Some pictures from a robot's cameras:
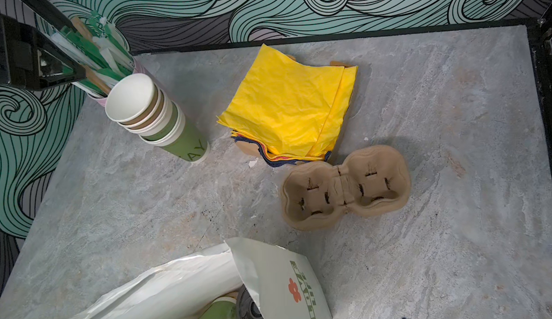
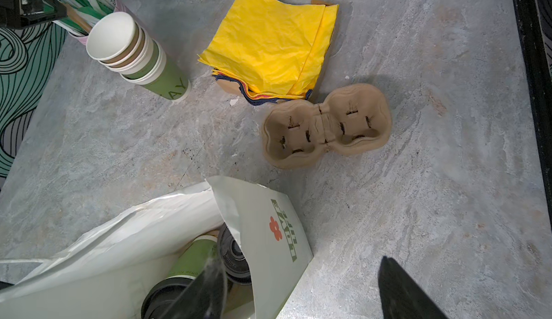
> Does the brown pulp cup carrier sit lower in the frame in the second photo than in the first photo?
no
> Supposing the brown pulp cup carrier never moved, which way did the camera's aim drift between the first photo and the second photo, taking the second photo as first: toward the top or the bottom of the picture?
the top
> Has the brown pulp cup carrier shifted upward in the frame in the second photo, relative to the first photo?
yes
